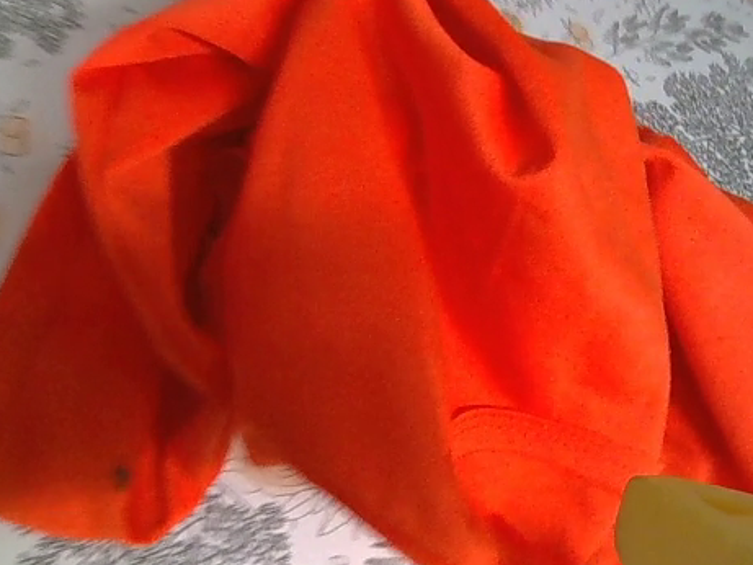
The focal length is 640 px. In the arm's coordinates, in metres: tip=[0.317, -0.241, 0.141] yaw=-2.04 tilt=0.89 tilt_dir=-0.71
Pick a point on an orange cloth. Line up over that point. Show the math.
Orange cloth: pixel (365, 227)
Going straight down, the gripper lands at: (191, 530)
Gap right in the image ≈ 0.030 m
Gap up in the image ≈ 0.070 m
Image right, in the arm's axes = (cos(yaw), sin(yaw)) = (cos(-2.04), sin(-2.04)) = (-0.452, -0.892)
Image up, in the arm's axes = (-sin(yaw), cos(yaw)) = (0.892, -0.452)
Move = gap right × image right + gap up × image up = 0.030 × (-0.452, -0.892) + 0.070 × (0.892, -0.452) = (0.049, -0.058) m
Target = tip + move = (0.317, -0.241) + (0.049, -0.058) = (0.366, -0.299) m
Distance to move = √(0.049² + (-0.058)²) = 0.076 m
Lined up before moving (within 0.02 m)? 0.076 ≥ 0.02, so no
